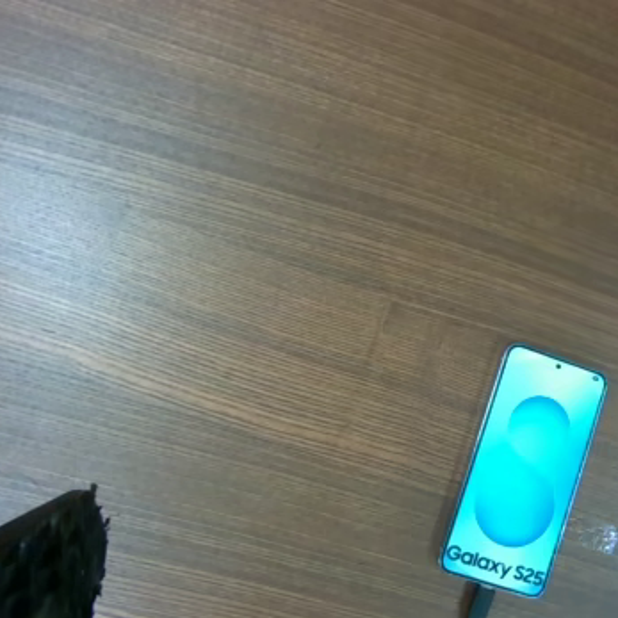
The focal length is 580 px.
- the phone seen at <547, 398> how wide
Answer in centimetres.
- about 6.8 cm
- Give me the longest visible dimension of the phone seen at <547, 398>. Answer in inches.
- about 5.8 in
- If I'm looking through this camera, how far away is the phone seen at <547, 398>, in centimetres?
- about 36.2 cm
